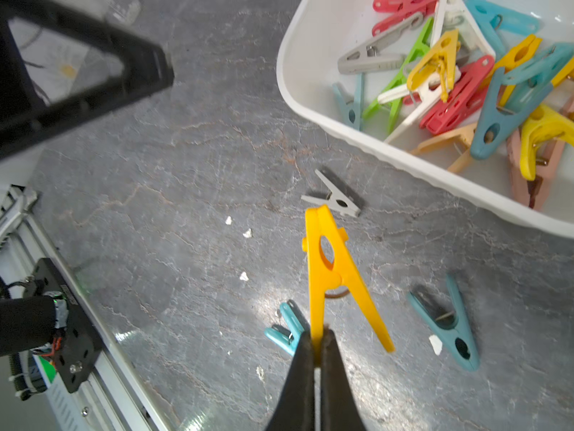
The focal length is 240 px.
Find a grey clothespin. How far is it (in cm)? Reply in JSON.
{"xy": [363, 59], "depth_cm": 21.6}
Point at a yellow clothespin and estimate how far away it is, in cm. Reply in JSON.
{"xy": [328, 274], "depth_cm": 8.7}
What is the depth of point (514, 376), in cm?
16.0
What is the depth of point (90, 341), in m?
0.306
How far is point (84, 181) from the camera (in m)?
0.387
